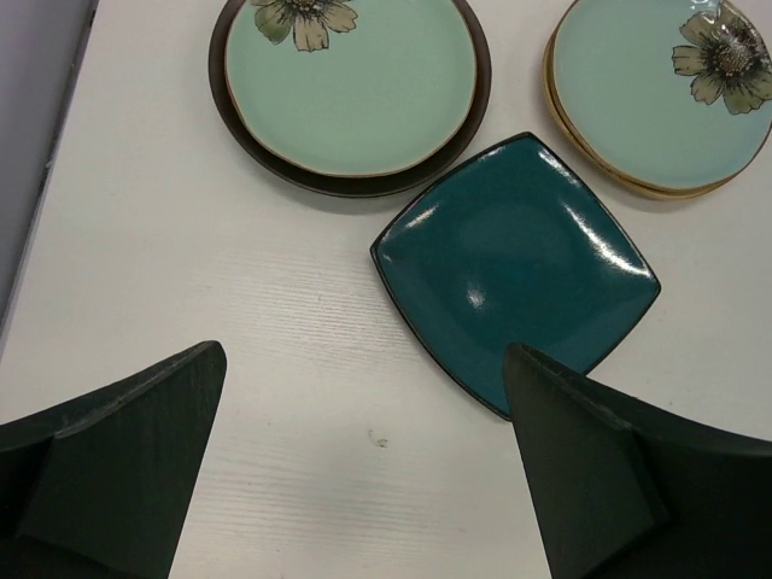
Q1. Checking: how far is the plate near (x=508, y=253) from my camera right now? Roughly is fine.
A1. 362 mm

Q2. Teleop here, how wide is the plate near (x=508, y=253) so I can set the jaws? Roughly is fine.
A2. 181 mm

